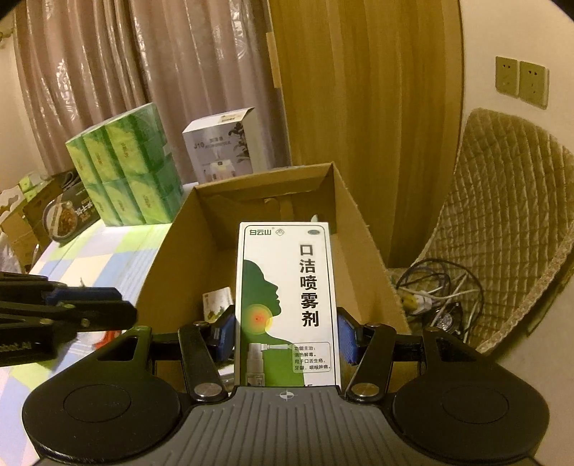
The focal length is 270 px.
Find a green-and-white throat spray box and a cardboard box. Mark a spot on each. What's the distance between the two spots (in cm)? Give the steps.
Green-and-white throat spray box: at (286, 308), depth ~ 12.1 cm
Cardboard box: at (224, 144), depth ~ 47.9 cm
Gap across the image ~ 25.4 cm
Depth gap = 47.9 - 12.1 = 35.8 cm
Distance = sqrt(gap across the image**2 + depth gap**2) = sqrt(25.4**2 + 35.8**2) = 43.9 cm
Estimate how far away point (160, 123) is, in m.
0.46
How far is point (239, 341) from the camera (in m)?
0.11
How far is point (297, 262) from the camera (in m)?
0.13
